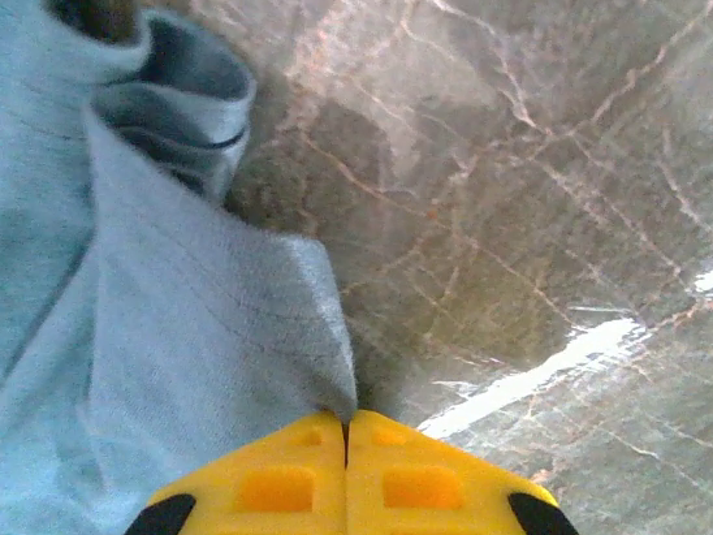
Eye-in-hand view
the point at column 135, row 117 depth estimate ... 3.6 inches.
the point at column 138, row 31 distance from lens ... 3.3 inches.
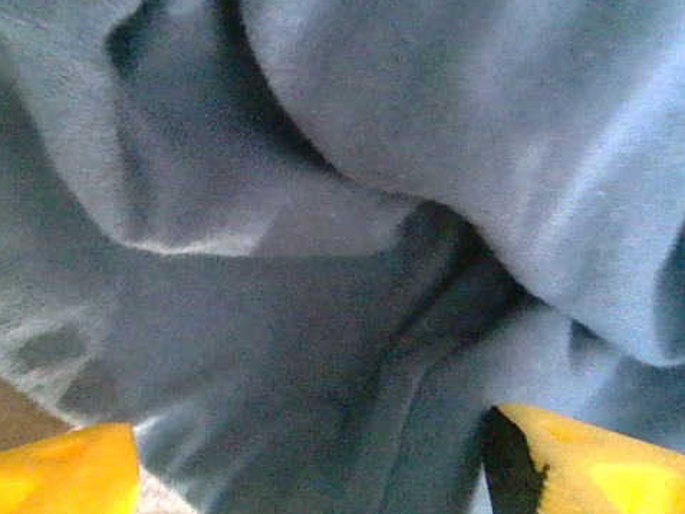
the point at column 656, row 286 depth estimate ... 4.5 inches.
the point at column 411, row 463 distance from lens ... 3.7 inches.
